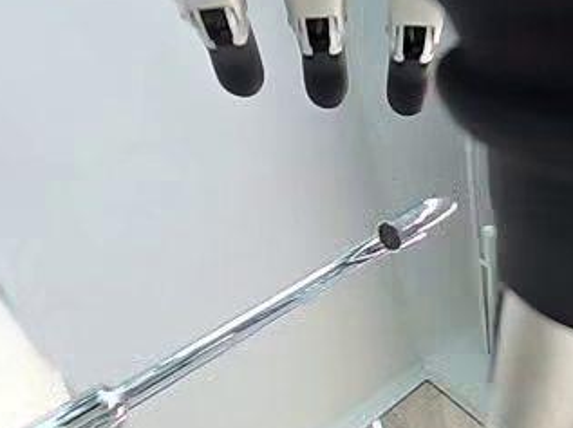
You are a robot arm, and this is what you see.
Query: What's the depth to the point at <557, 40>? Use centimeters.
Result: The camera is 6.5 centimeters from the point at <557, 40>.
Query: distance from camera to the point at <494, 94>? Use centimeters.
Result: I'd say 7.3 centimeters.
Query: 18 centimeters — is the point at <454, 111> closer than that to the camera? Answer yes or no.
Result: yes
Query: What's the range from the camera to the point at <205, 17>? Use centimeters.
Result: It's roughly 15.4 centimeters from the lens.
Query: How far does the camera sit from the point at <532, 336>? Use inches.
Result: 3.8 inches, roughly.
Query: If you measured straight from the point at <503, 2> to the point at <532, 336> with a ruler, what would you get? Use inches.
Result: Close to 2.4 inches.
